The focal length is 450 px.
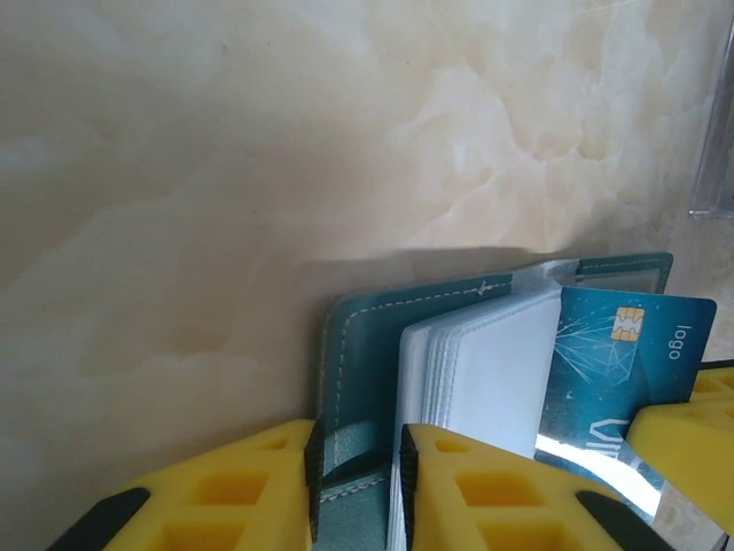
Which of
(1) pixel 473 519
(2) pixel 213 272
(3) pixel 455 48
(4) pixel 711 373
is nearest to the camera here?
(1) pixel 473 519

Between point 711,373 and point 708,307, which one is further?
point 711,373

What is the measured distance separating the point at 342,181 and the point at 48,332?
5.5cm

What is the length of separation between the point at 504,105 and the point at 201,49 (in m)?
0.075

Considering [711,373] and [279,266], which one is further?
[711,373]

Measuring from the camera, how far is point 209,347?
0.080 m

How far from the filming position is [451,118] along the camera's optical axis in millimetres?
102

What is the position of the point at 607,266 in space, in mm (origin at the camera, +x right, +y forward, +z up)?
(88, 159, 4)

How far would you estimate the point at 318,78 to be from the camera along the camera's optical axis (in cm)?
8.0

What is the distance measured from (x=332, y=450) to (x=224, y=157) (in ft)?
0.203

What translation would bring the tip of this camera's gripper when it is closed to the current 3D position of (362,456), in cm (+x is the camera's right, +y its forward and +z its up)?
(0.0, 0.6, -0.5)

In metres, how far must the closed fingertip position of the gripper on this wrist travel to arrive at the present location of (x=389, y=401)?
0.012

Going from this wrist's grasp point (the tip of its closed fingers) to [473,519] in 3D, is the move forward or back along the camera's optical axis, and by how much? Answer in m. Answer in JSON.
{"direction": "back", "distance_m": 0.037}

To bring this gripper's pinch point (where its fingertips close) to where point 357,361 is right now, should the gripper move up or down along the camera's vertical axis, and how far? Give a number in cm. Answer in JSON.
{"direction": "up", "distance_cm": 1.7}

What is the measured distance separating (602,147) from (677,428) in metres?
0.092

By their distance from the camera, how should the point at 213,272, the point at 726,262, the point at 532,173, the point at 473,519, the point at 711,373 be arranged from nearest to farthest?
the point at 473,519, the point at 213,272, the point at 532,173, the point at 711,373, the point at 726,262

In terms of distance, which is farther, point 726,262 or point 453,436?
point 726,262

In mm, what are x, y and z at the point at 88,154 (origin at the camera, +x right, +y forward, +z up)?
(-37, 62, 17)

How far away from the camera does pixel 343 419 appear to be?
0.311 feet

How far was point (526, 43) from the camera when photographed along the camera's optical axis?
11.2 centimetres

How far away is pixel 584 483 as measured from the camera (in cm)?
6.5

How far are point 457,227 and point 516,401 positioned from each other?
0.051 m

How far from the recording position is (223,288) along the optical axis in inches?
3.10

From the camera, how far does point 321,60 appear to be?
79 mm

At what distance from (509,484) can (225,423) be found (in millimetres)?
52

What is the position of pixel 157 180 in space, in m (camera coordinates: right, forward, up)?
(-0.030, 0.068, 0.015)

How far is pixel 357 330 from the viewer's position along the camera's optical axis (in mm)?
92
